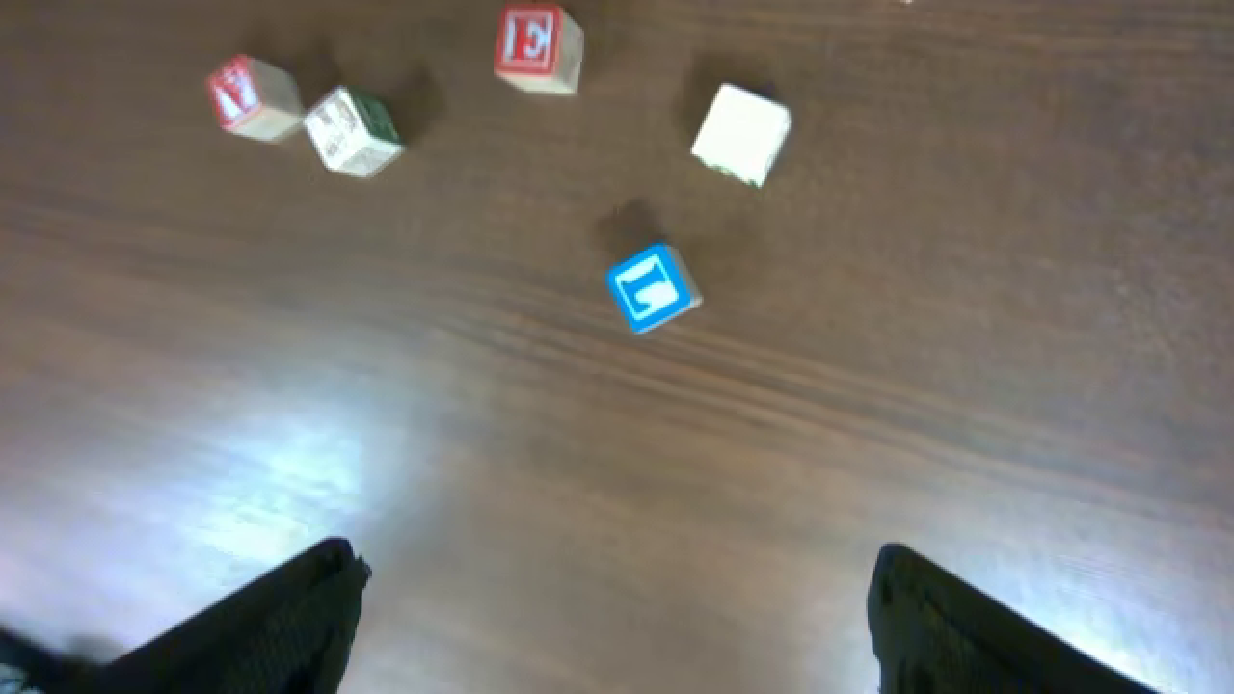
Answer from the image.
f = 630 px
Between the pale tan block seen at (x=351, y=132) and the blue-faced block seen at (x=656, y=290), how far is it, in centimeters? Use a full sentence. A straight line from the blue-faced block seen at (x=656, y=290) to the pale tan block seen at (x=351, y=132) would be 17.6 cm long.
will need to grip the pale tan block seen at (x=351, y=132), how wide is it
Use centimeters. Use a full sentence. The true width of the pale tan block seen at (x=351, y=132) is 4.4 cm.
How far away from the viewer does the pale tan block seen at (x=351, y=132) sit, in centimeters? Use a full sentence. Measured from the camera, the pale tan block seen at (x=351, y=132) is 31.3 cm away.
